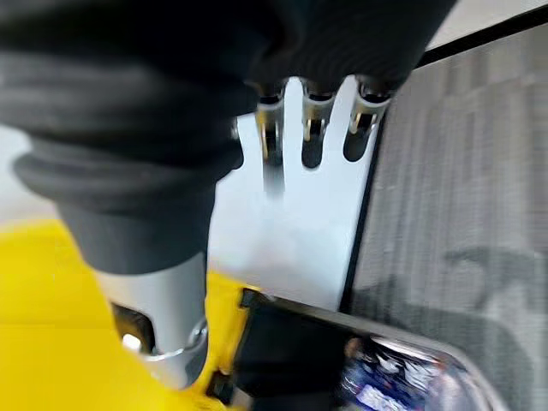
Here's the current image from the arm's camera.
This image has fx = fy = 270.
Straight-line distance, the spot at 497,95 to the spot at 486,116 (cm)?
About 5.7cm.

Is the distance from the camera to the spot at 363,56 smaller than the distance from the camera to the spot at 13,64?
No.

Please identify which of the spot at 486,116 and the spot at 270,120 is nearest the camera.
The spot at 270,120.

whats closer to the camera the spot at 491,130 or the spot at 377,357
The spot at 377,357.

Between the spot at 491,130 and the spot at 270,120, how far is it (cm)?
About 66.4cm.

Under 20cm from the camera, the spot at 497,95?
No.

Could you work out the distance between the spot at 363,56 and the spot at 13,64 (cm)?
About 7.1cm.

